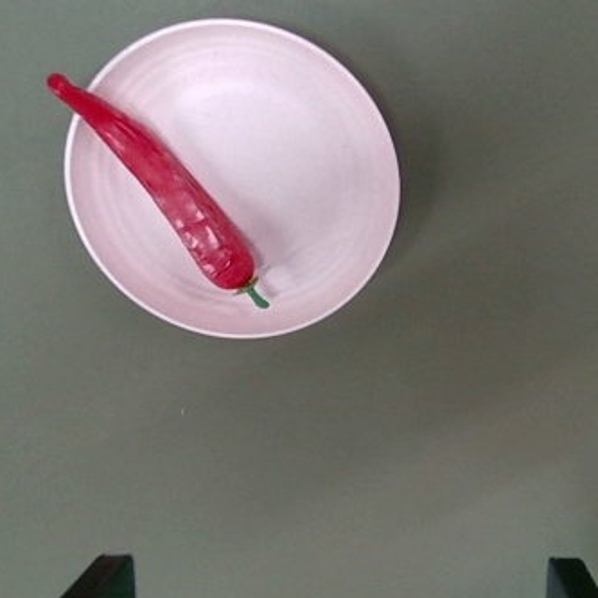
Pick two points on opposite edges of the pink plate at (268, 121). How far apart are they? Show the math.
Real span ~ 19.5 cm
Opposite edges: (162, 317), (301, 39)
Span in the image = sqrt((301 - 162)**2 + (317 - 39)**2) = 311 px
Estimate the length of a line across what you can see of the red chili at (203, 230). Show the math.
Real span ~ 16.5 cm
Opposite edges: (89, 92), (266, 306)
Span in the image = sqrt((266 - 89)**2 + (306 - 92)**2) = 278 px
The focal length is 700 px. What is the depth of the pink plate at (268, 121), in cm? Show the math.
Depth = focal length * real span / span in the image = 700 * 19.5 / 311 = 43.9 cm
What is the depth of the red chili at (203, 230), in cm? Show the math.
Depth = focal length * real span / span in the image = 700 * 16.5 / 278 = 41.5 cm
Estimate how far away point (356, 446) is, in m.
0.544
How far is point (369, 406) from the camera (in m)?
0.529
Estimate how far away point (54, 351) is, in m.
0.484
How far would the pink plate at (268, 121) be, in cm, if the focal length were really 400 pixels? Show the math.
Depth = focal length * real span / span in the image = 400 * 19.5 / 311 = 25.1 cm
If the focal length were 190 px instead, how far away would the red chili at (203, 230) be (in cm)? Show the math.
Depth = focal length * real span / span in the image = 190 * 16.5 / 278 = 11.3 cm
